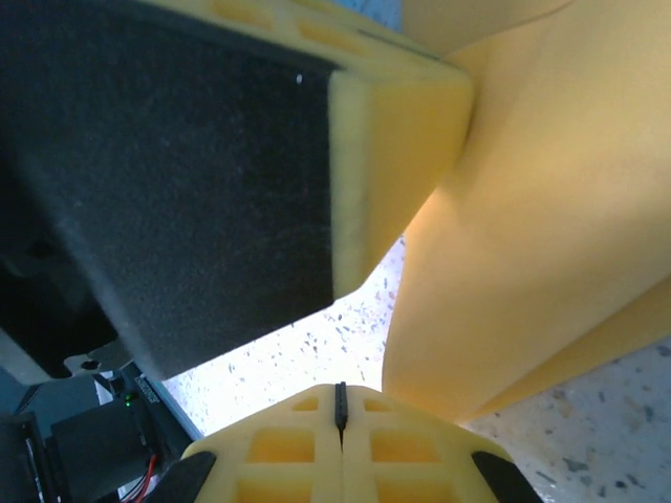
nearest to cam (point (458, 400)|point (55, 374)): point (55, 374)
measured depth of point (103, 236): 2 inches
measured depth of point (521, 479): 2 inches
